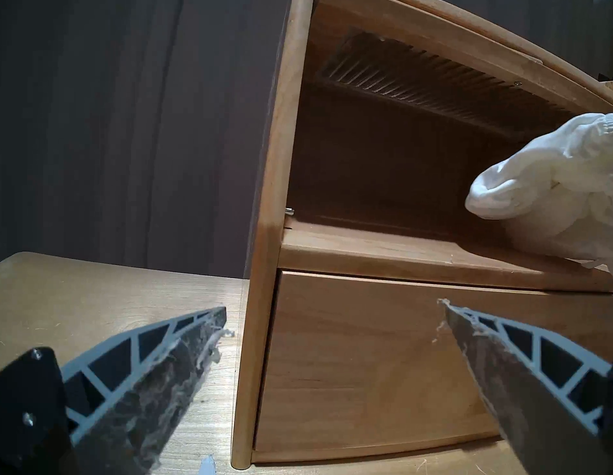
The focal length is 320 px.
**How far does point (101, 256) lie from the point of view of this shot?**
90.9 centimeters

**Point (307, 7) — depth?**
18.0 centimeters

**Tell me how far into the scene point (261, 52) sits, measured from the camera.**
88.0 centimeters

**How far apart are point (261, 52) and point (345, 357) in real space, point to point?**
93.2 centimeters

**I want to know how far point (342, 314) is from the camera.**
18.9 centimeters

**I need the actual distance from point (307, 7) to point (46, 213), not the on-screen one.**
101.0 centimeters

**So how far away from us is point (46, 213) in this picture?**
85.4 centimeters

